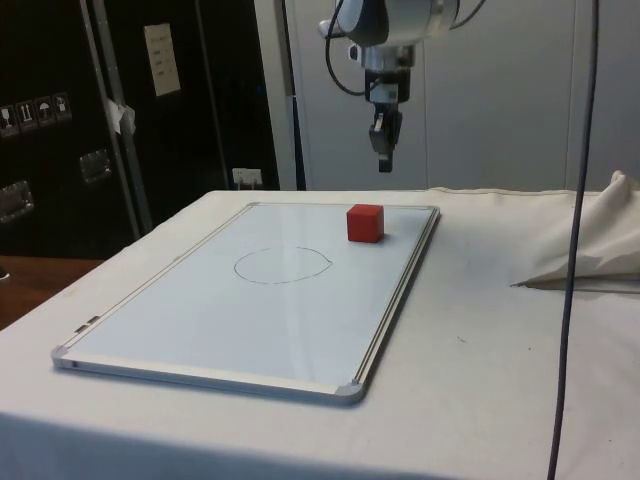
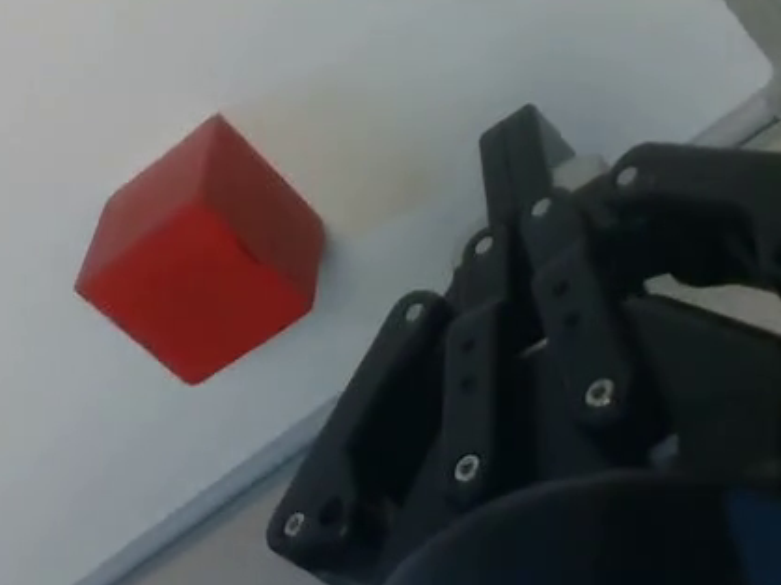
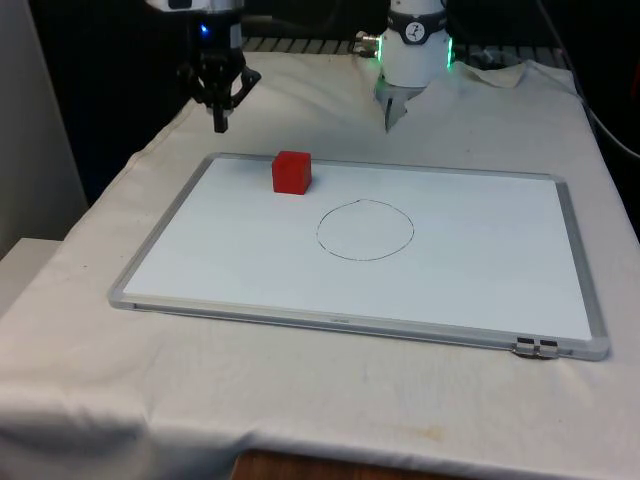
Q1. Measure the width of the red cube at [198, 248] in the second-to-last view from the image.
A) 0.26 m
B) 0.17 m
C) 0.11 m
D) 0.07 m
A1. D)

